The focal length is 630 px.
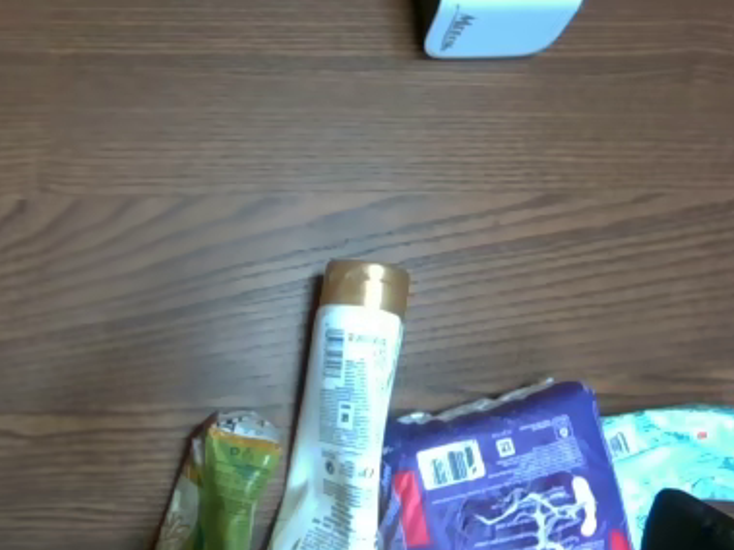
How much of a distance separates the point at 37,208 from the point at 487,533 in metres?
0.303

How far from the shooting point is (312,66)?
15.88 inches

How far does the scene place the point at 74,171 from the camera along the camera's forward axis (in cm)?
35.6

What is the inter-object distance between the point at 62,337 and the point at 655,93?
1.377 ft

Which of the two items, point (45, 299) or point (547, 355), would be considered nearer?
point (45, 299)

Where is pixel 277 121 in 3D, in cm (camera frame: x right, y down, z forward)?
(-5.6, -9.5, 39.1)

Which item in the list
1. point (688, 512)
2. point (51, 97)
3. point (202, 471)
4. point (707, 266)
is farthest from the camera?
point (707, 266)

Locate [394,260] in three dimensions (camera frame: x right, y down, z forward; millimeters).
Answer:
(15, -9, 393)

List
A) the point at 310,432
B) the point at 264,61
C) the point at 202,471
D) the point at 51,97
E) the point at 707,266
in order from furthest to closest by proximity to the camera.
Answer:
the point at 707,266 → the point at 264,61 → the point at 51,97 → the point at 310,432 → the point at 202,471

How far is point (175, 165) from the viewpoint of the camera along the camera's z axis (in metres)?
0.371

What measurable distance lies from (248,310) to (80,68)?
179mm

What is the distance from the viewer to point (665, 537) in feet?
0.300

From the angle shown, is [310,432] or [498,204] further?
[498,204]

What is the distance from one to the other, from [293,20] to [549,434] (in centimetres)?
29.3

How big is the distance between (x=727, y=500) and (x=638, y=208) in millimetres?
196

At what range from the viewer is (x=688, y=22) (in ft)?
1.562

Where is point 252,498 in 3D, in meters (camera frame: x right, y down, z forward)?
(-0.057, 0.110, 0.302)

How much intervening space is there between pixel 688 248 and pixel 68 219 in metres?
0.398

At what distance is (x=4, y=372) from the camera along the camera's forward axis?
328 millimetres

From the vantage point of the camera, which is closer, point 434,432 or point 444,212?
point 434,432

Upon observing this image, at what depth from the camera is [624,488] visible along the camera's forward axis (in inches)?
14.70

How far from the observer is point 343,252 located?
15.22 inches

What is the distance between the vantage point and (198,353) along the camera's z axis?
35.5 centimetres
